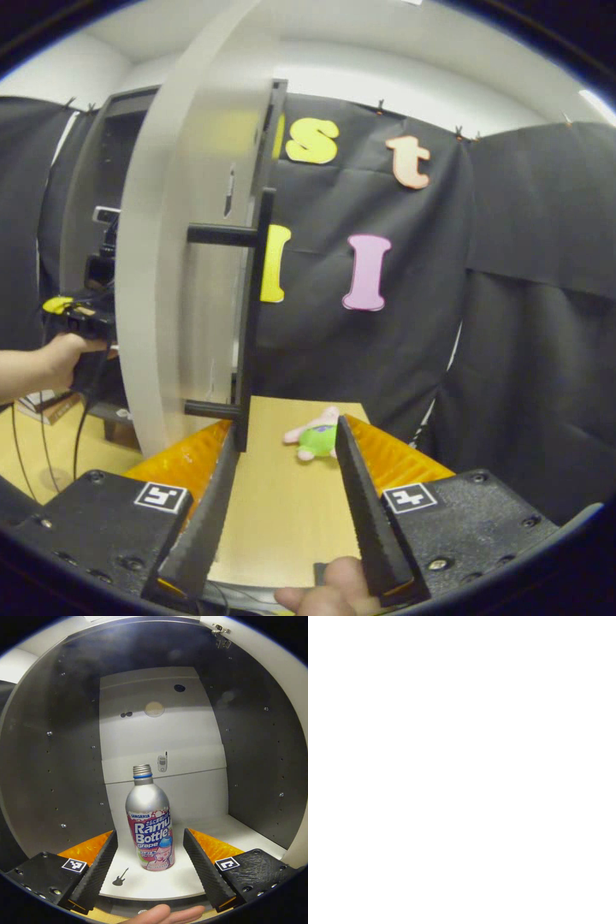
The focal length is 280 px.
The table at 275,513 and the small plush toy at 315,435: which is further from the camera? The small plush toy
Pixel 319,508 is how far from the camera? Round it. 45 centimetres
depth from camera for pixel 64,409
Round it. 46 centimetres
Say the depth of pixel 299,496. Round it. 48 centimetres
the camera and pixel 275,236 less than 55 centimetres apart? No
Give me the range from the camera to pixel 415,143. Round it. 82 centimetres
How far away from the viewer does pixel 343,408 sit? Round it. 87 centimetres
